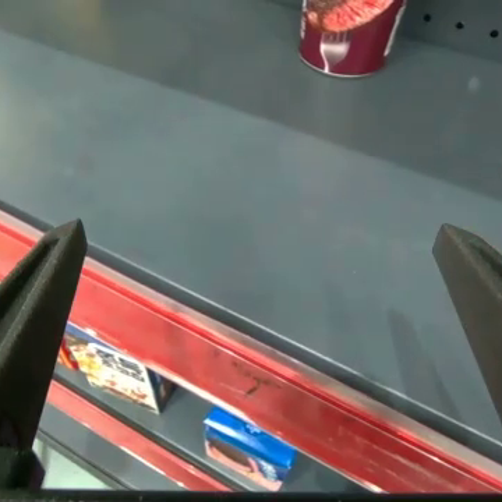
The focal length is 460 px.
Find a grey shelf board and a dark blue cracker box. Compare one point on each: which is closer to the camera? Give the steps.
Grey shelf board: pixel (262, 180), depth ≈ 29.9 cm
Dark blue cracker box: pixel (240, 445), depth ≈ 47.9 cm
Depths: 29.9 < 47.9
Closer: grey shelf board
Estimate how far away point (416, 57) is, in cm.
39.5
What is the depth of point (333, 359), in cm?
22.4
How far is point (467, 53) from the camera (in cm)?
40.0
